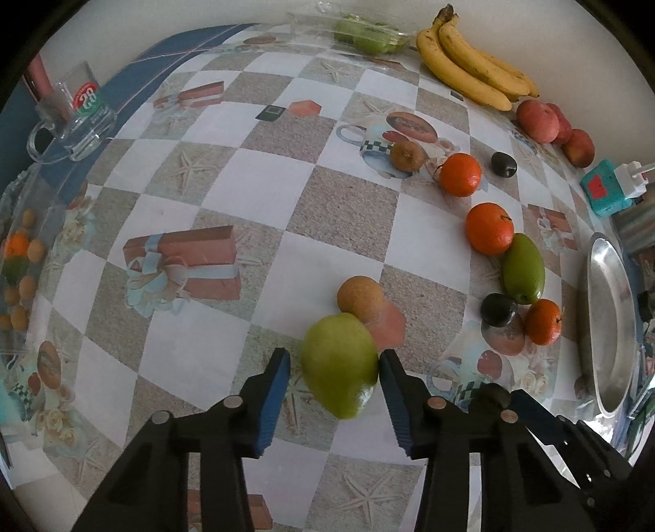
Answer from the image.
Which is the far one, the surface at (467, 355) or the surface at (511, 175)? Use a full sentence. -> Of the surface at (467, 355) and the surface at (511, 175), the one with the larger depth is the surface at (511, 175).
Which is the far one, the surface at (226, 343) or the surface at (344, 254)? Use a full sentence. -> Of the surface at (226, 343) and the surface at (344, 254), the one with the larger depth is the surface at (344, 254).
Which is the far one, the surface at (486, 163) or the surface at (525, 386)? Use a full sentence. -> Of the surface at (486, 163) and the surface at (525, 386), the one with the larger depth is the surface at (486, 163).
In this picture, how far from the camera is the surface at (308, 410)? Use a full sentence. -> The surface at (308, 410) has a depth from the camera of 133 mm.
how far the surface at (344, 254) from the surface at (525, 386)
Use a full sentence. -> Measured point to point, the surface at (344, 254) and the surface at (525, 386) are 182 mm apart.
